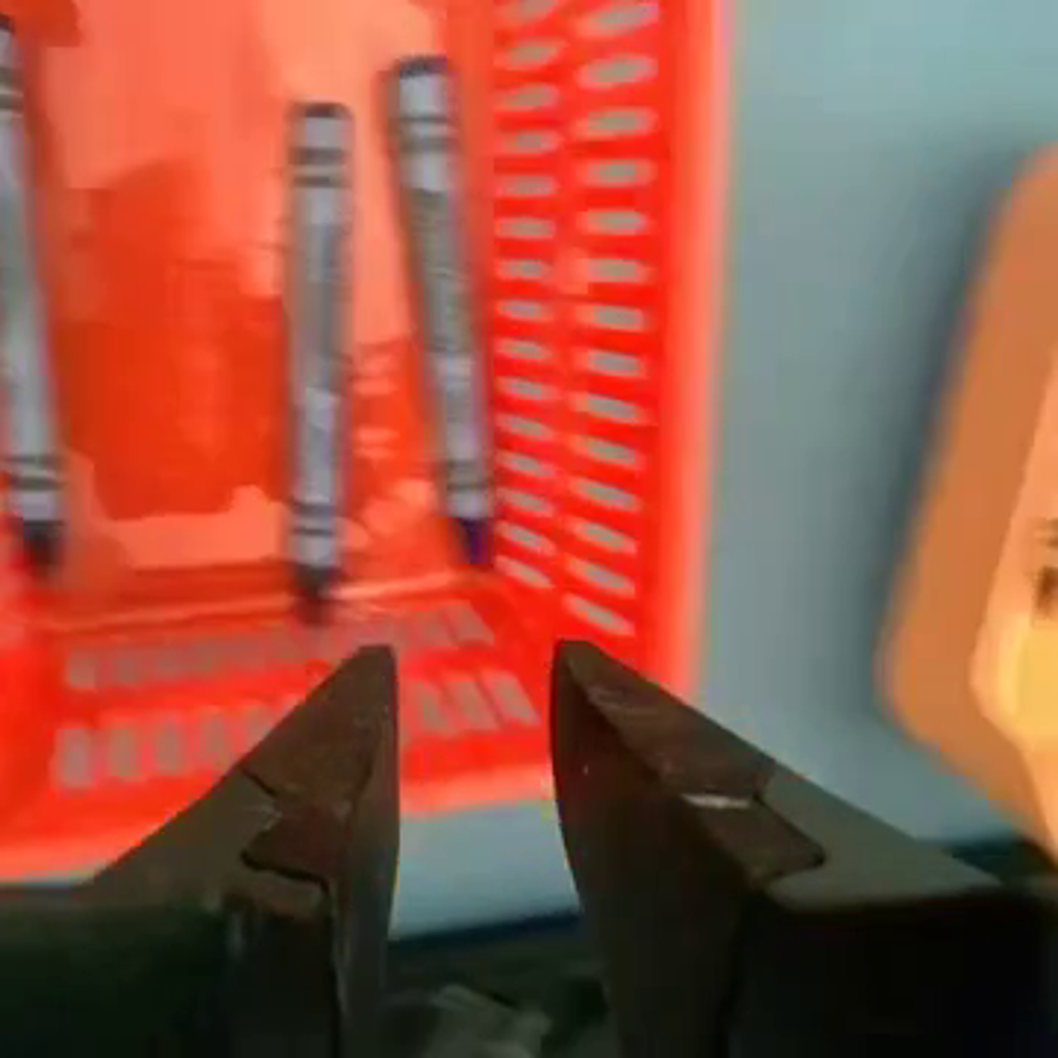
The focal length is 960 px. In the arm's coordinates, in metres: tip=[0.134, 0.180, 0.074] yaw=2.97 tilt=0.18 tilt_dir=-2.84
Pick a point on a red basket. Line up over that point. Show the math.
Red basket: at (63, 706)
Where the gripper would land: (390, 517)
Error right in the picture ≈ -0.060 m
Error up in the picture ≈ -0.025 m
Picture right, in the arm's axes = (cos(yaw), sin(yaw)) = (cos(2.97), sin(2.97)) = (-0.985, 0.171)
Picture up, in the arm's axes = (-sin(yaw), cos(yaw)) = (-0.171, -0.985)
Move = error right × picture right + error up × picture up = -0.060 × (-0.985, 0.171) + (-0.025) × (-0.171, -0.985) = (0.063, 0.014) m
Target = tip + move = (0.134, 0.180) + (0.063, 0.014) = (0.197, 0.194) m
Distance to move = √(0.063² + 0.014²) = 0.065 m
Already lined up (within 0.02 m)? 0.065 ≥ 0.02, so no
